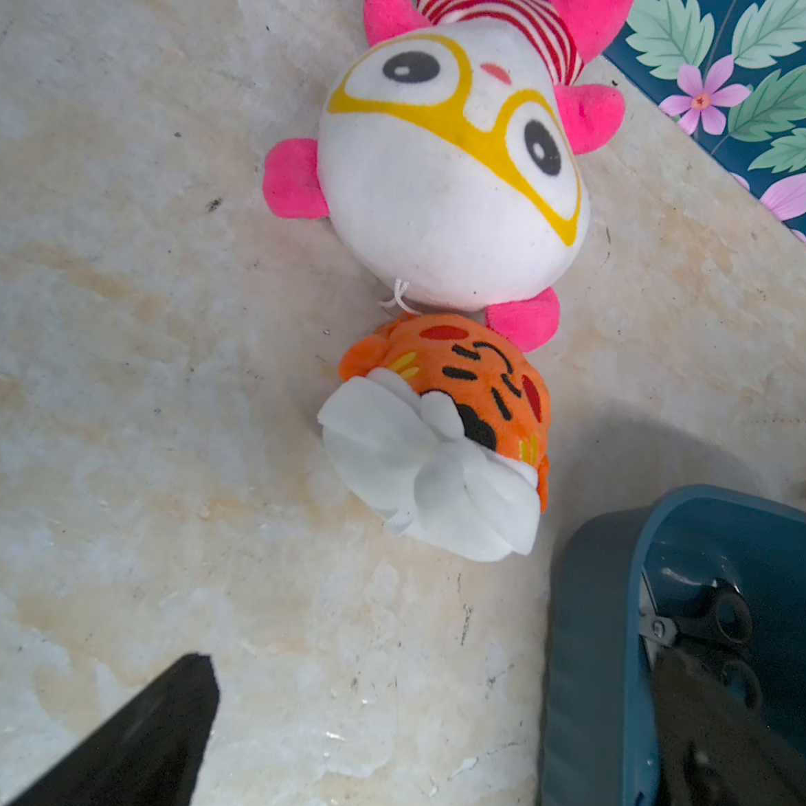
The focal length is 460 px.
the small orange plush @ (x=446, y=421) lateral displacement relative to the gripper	Right 0.2 centimeters
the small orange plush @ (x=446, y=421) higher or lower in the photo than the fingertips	Higher
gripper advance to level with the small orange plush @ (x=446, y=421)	7.8 centimeters
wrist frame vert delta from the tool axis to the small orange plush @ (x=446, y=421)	Up 1.4 centimeters
